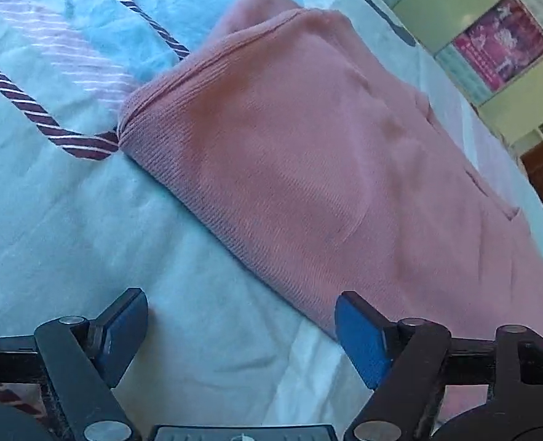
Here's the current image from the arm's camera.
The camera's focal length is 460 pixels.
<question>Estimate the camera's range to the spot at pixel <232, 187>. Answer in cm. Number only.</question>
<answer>19.5</answer>
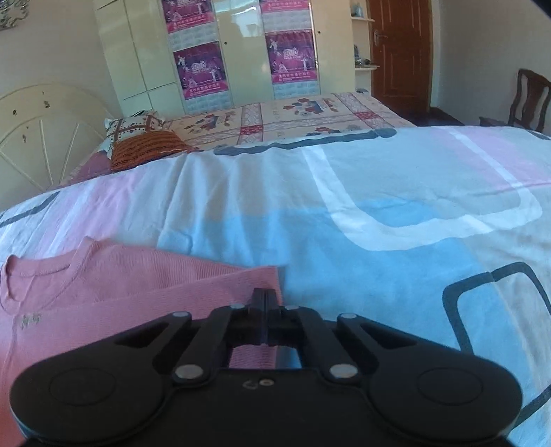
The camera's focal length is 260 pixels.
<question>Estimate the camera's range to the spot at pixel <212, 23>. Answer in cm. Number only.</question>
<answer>157.5</answer>
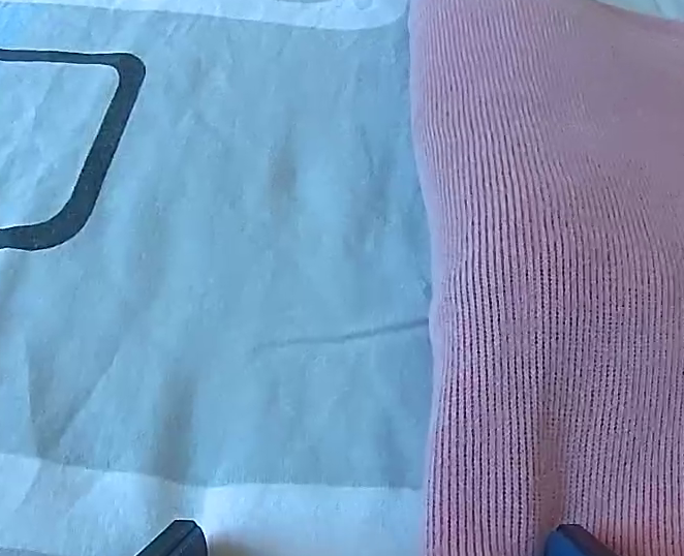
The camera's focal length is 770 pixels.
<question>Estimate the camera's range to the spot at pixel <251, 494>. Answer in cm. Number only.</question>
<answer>15.4</answer>
